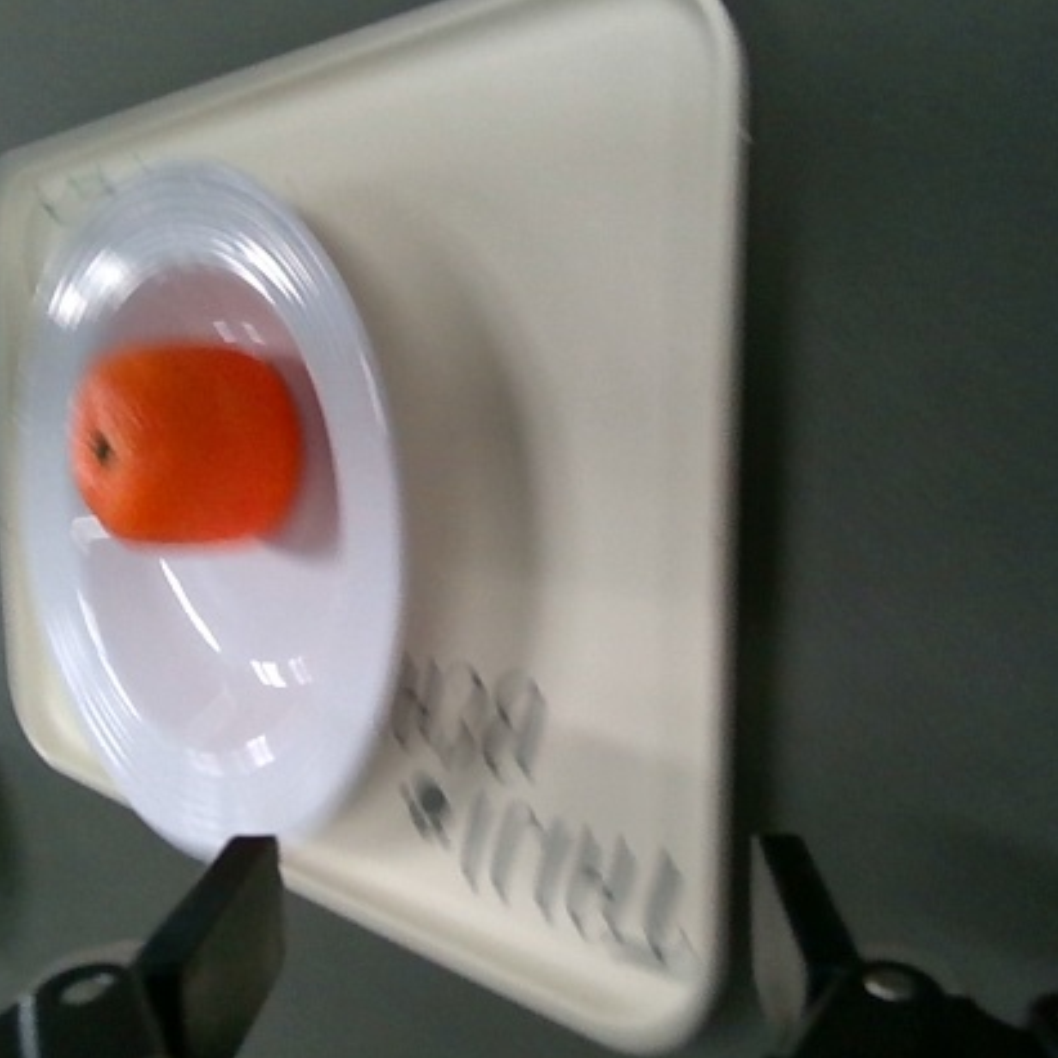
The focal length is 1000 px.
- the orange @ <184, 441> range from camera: 28.3 cm
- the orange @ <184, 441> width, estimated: 6.7 cm
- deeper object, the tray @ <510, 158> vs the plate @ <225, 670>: The plate
